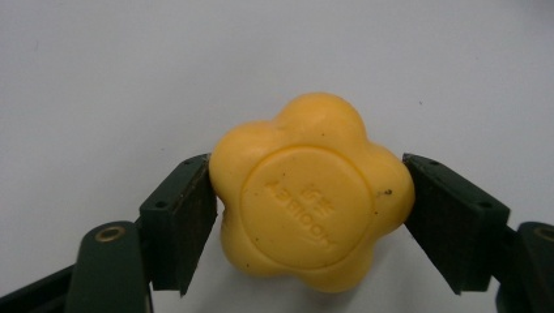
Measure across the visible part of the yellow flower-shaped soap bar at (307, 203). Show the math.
Real span ≈ 5.4 cm
Endpoints: (240, 126), (367, 271)
Apparent span = √((367 - 240)² + (271 - 126)²) = 193 px
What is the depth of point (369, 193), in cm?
7.1
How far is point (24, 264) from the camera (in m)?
0.119
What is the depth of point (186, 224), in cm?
7.1
